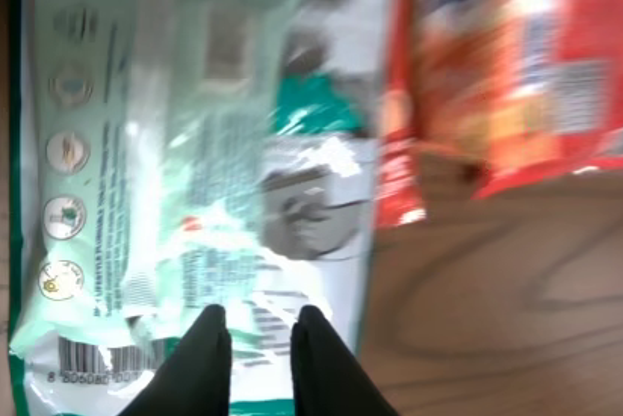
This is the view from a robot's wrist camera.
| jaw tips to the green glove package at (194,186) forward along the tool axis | 6.3 centimeters |
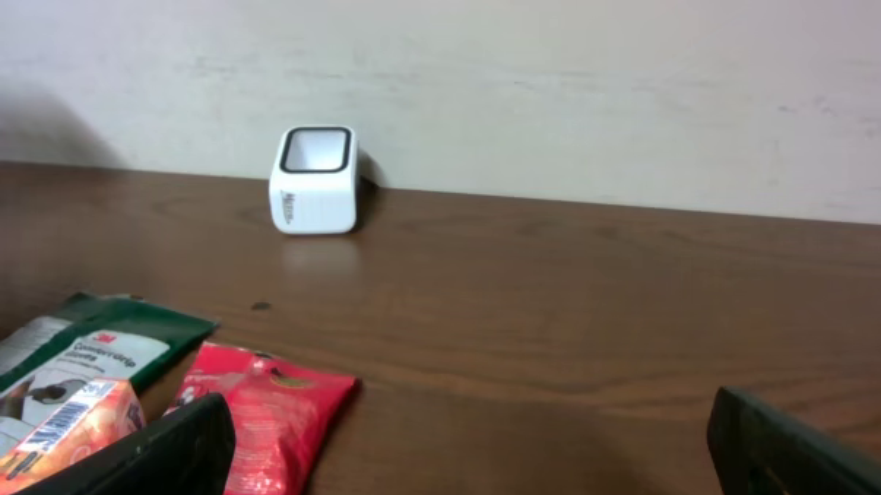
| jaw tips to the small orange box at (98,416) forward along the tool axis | 11.0 centimeters |
